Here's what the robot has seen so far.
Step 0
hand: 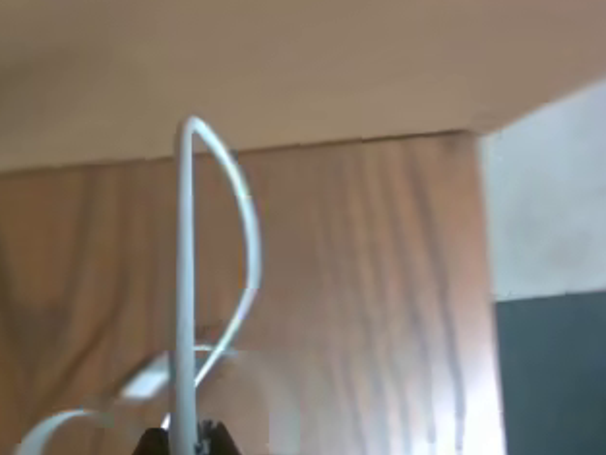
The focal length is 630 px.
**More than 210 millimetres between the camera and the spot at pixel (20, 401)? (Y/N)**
Y.

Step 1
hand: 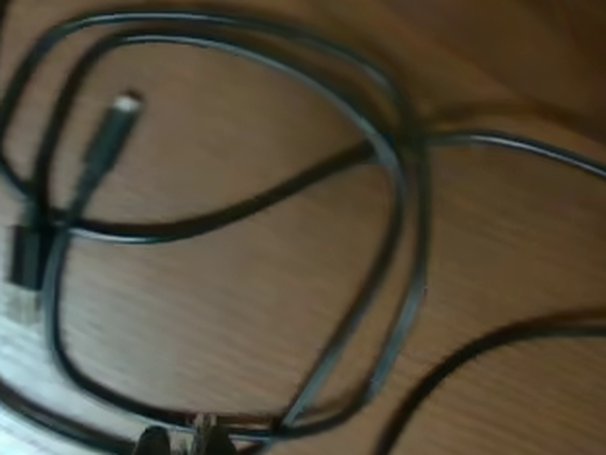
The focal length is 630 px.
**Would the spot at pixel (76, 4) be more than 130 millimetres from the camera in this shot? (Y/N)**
Y.

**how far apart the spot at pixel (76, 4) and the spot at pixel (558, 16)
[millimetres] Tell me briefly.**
Around 166 millimetres.

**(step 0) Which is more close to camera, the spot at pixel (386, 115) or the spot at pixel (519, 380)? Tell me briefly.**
Should be the spot at pixel (386, 115).

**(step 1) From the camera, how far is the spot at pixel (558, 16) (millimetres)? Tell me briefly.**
It's about 242 millimetres away.

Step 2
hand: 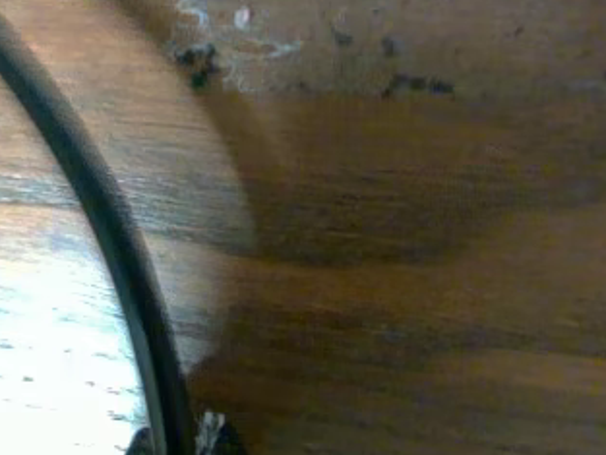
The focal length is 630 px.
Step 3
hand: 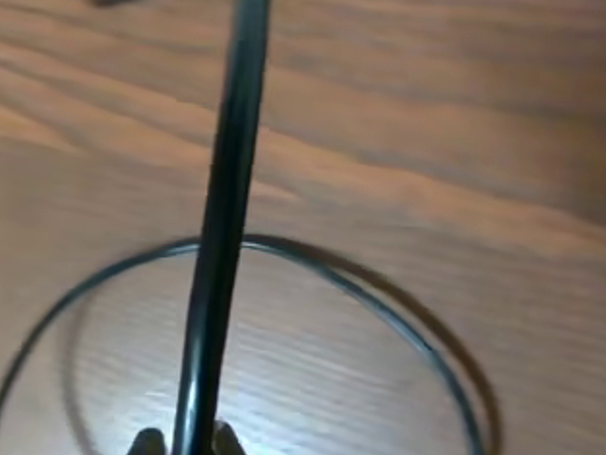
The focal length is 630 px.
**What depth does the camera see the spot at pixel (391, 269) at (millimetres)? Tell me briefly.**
I'd estimate 240 millimetres.

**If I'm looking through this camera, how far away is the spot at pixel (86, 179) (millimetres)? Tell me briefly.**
Maybe 271 millimetres.

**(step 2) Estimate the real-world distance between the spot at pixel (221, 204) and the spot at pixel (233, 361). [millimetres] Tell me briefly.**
Estimated: 24 millimetres.

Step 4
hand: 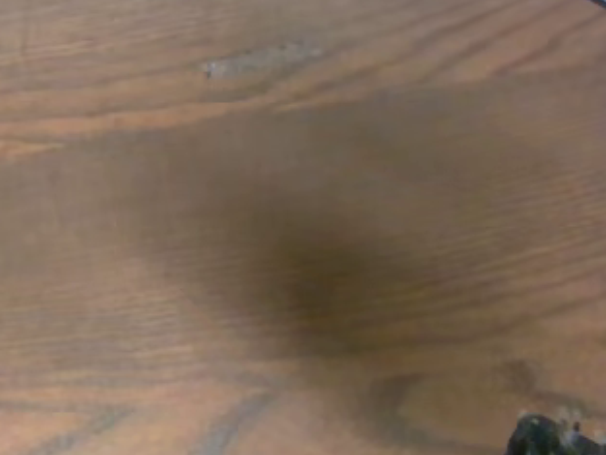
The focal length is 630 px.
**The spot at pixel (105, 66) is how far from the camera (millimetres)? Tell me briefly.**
Its depth is about 432 millimetres.

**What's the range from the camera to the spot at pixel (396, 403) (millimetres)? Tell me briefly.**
Its depth is about 347 millimetres.

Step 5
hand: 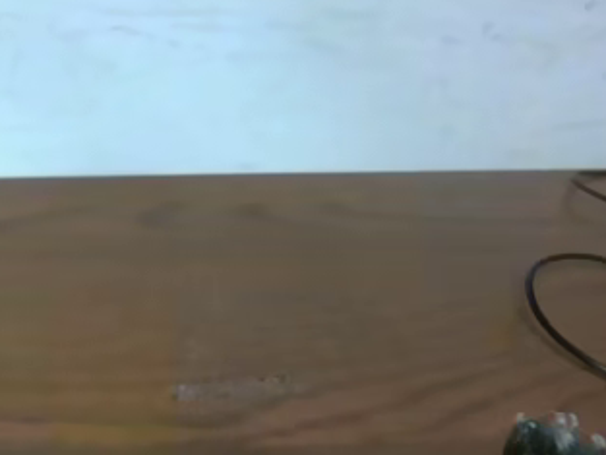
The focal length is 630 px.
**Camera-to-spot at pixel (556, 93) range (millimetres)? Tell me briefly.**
Depth: 673 millimetres.

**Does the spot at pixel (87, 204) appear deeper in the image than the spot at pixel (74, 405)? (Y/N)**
Y.

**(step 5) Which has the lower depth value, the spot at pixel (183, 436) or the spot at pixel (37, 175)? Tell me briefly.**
The nearer one is the spot at pixel (183, 436).

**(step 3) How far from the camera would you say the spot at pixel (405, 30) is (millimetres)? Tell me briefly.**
Its depth is about 249 millimetres.

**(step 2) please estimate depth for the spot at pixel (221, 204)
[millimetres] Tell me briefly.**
Approximately 90 millimetres.

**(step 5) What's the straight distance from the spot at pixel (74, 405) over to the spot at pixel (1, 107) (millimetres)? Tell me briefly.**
About 338 millimetres apart.

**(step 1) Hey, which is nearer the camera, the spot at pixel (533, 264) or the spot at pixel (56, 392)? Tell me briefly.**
I'd say the spot at pixel (56, 392).

